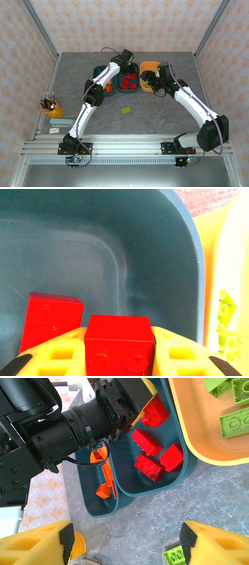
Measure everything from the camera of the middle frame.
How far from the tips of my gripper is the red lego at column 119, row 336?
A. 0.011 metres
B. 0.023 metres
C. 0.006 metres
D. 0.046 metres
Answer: B. 0.023 metres
